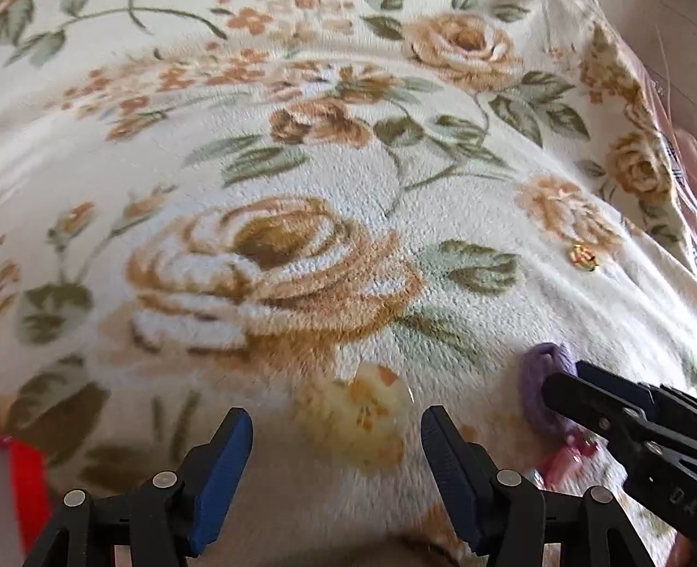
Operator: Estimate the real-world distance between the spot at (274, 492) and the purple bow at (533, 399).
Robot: Approx. 4.8 inches
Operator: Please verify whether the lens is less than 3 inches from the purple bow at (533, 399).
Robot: No
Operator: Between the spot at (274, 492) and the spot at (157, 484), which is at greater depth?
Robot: The spot at (274, 492)
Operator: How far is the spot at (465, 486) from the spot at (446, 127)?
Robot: Approx. 12.5 inches
